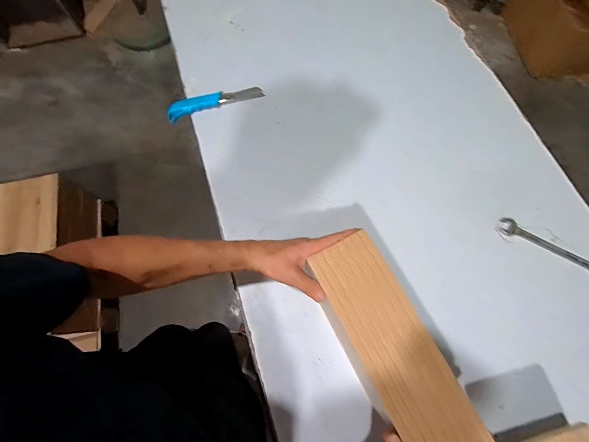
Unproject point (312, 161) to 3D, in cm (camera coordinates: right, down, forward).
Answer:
(4.3, -14.8, 73.9)

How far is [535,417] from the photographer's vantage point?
0.488 metres

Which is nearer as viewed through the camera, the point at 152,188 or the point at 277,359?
the point at 277,359

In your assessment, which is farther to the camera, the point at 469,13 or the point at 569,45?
the point at 469,13

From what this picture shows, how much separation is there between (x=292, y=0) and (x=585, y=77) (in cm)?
227.5

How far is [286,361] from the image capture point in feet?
1.692

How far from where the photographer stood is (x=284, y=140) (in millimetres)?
707

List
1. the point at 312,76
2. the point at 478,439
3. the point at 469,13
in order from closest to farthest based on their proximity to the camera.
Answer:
1. the point at 478,439
2. the point at 312,76
3. the point at 469,13

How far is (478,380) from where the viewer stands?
0.507 metres

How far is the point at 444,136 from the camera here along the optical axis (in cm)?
73.1

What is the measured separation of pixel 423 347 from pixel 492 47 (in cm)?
256.2

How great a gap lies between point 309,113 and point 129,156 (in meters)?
1.429

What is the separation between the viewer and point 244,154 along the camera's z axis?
2.238ft

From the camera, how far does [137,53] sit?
1.934 meters

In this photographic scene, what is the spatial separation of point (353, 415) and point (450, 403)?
0.169m

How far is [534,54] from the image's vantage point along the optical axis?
1.999 metres

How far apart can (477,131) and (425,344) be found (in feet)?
1.822

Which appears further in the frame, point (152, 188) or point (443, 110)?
point (152, 188)

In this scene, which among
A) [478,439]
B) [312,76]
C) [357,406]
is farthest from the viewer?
[312,76]

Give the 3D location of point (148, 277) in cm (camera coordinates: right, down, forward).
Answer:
(-20.0, 7.6, 40.7)

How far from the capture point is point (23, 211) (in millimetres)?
1142

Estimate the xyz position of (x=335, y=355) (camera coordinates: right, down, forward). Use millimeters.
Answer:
(68, 228, 513)

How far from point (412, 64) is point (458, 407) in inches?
28.43
